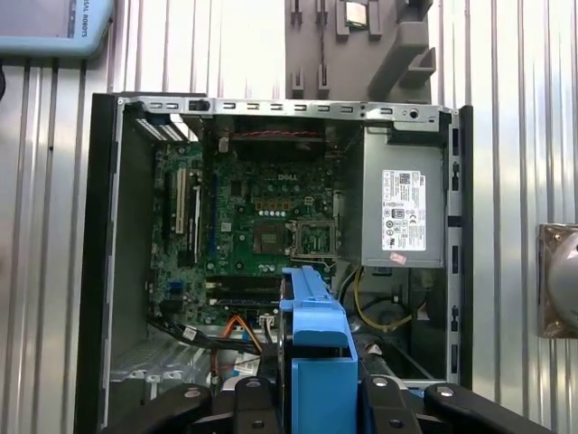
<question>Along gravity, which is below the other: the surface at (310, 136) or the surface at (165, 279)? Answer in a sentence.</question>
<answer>The surface at (165, 279) is lower.</answer>
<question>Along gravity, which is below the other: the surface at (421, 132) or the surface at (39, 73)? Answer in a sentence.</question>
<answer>The surface at (39, 73) is lower.</answer>
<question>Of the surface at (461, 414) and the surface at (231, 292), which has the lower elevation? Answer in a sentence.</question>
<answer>It's the surface at (231, 292).</answer>
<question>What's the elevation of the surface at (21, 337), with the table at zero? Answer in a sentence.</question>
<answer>It's 0 mm up.</answer>
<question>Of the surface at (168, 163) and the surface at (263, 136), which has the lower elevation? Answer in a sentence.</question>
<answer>It's the surface at (168, 163).</answer>
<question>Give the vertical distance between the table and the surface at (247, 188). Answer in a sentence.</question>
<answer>Its height is 17 mm.</answer>
